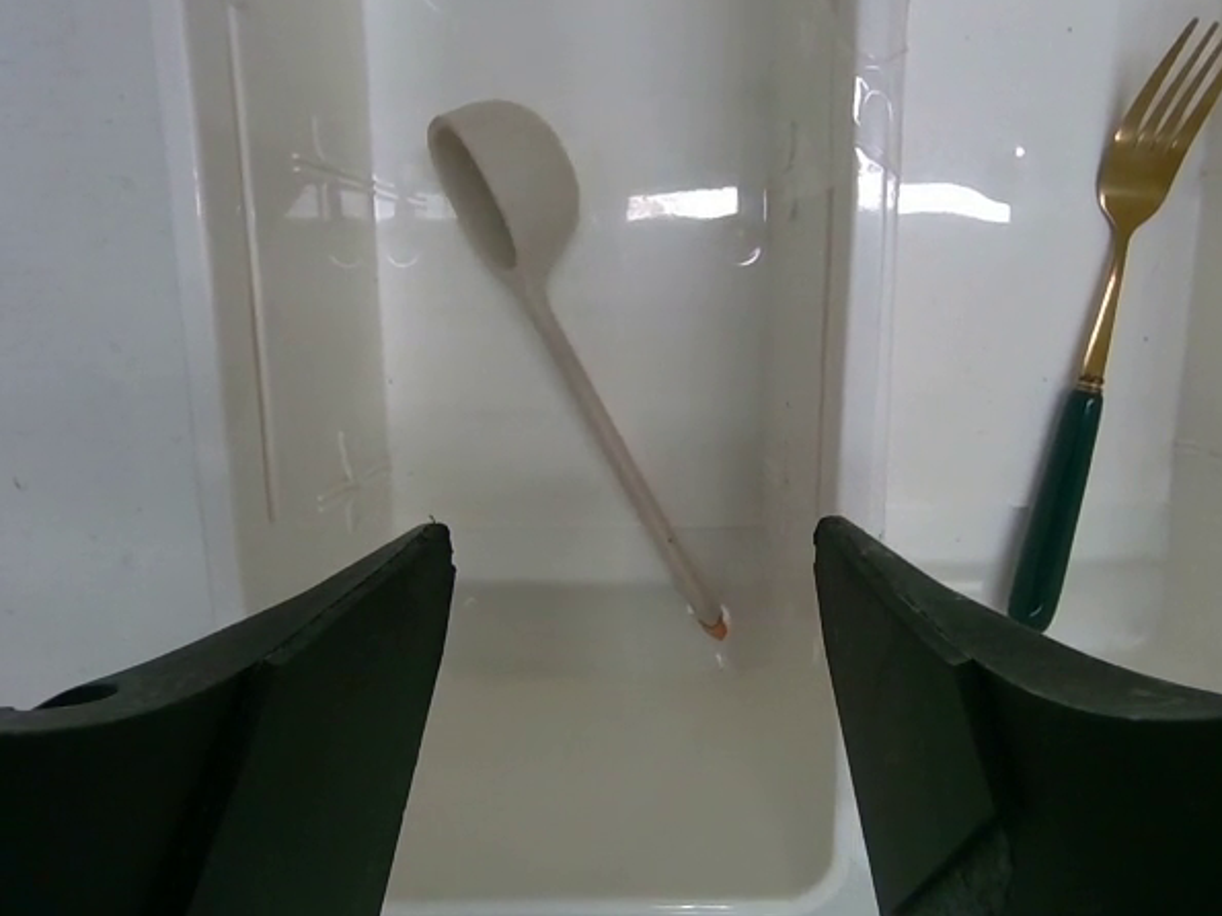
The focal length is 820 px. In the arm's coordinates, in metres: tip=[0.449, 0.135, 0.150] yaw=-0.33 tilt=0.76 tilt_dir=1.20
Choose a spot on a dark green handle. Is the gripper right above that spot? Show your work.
Dark green handle: pixel (1058, 506)
Spot straight below the gripper: (633, 454)
Error right in the image ≈ 0.137 m
Error up in the image ≈ -0.018 m
Image right, in the arm's axes = (cos(yaw), sin(yaw)) = (cos(-0.33), sin(-0.33)) = (0.946, -0.324)
Image up, in the arm's axes = (-sin(yaw), cos(yaw)) = (0.324, 0.946)
Move = error right * image right + error up * image up = 0.137 * (0.946, -0.324) + (-0.018) * (0.324, 0.946) = (0.124, -0.061) m
Target = tip + move = (0.449, 0.135) + (0.124, -0.061) = (0.573, 0.074) m
Length of the move = sqrt(0.124^2 + (-0.061)^2) = 0.138 m
Lined up (within 0.02 m)? 0.138 >= 0.02, so no
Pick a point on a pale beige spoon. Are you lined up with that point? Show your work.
Pale beige spoon: pixel (596, 417)
Spot straight below the gripper: (633, 454)
Error right in the image ≈ -0.011 m
Error up in the image ≈ 0.012 m
Image right, in the arm's axes = (cos(yaw), sin(yaw)) = (cos(-0.33), sin(-0.33)) = (0.946, -0.324)
Image up, in the arm's axes = (-sin(yaw), cos(yaw)) = (0.324, 0.946)
Move = error right * image right + error up * image up = -0.011 * (0.946, -0.324) + 0.012 * (0.324, 0.946) = (-0.007, 0.015) m
Target = tip + move = (0.449, 0.135) + (-0.007, 0.015) = (0.442, 0.150) m
Length of the move = sqrt((-0.007)^2 + 0.015^2) = 0.017 m
Lined up (within 0.02 m)? 0.017 < 0.02, so yes
